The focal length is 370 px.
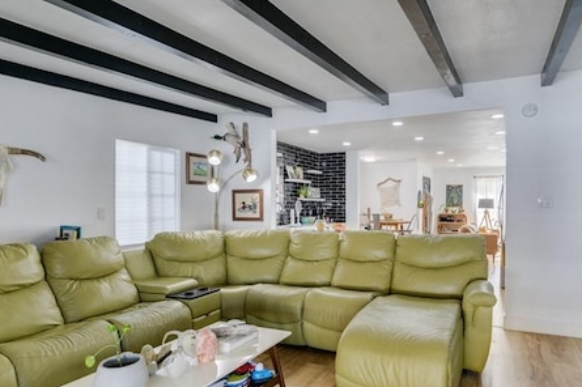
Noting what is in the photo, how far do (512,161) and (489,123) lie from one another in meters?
1.19

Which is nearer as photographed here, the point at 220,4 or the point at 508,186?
the point at 220,4

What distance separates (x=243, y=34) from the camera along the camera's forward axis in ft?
8.97

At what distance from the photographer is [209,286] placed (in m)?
3.69

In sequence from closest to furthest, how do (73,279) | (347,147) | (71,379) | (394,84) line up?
(71,379) → (73,279) → (394,84) → (347,147)

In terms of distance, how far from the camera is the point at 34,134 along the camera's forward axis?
3437 millimetres

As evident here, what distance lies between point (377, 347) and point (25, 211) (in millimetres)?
3039

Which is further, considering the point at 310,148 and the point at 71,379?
the point at 310,148

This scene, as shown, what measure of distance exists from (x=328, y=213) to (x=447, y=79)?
464 centimetres

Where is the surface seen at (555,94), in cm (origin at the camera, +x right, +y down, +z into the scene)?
(253, -95, 325)

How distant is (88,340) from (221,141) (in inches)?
127

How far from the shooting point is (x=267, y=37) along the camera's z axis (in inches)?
109

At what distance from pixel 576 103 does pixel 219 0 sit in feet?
10.6

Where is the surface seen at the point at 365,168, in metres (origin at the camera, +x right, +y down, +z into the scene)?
(1.97, -0.65, 9.38)

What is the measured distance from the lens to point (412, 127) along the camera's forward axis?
4.73 meters

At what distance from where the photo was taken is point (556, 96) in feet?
10.6

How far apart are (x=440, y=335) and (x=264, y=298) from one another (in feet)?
5.52

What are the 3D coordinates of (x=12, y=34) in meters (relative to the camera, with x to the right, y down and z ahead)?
(-1.75, -1.01, 2.67)

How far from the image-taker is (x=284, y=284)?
144 inches

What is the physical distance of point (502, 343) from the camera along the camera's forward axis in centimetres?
308

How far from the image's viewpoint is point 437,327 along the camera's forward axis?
2.14 m

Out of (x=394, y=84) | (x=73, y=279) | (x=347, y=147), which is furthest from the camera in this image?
(x=347, y=147)

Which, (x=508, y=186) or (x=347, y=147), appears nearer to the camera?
(x=508, y=186)
